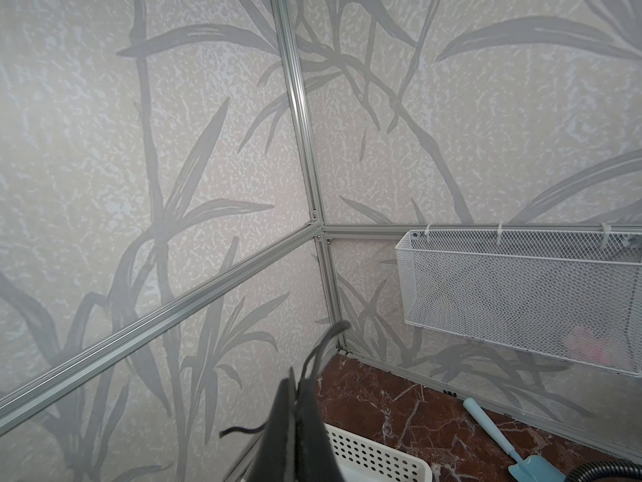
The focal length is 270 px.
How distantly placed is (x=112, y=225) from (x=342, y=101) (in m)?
0.55

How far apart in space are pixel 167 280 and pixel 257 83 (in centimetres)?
45.3

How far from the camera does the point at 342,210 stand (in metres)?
0.76

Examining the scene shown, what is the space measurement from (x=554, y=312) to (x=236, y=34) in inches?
30.61

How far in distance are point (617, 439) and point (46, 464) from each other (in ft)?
3.25

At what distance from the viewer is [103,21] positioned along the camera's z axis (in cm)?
37.1

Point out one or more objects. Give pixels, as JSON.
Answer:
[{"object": "white wire-mesh basket", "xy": [530, 292]}]

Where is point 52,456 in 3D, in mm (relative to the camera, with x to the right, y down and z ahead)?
(-378, 284, 346)

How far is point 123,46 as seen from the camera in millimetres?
394

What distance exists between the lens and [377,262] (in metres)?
0.76

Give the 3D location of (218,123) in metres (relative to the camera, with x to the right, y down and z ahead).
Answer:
(-0.214, -0.226, 0.538)

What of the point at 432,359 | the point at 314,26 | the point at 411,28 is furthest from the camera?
the point at 432,359

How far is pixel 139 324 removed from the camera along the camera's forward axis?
0.41 m

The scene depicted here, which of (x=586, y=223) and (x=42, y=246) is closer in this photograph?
(x=42, y=246)

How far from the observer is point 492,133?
1.730 ft

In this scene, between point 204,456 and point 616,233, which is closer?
point 616,233

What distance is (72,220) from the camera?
1.166ft

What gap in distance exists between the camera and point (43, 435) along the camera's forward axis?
337mm
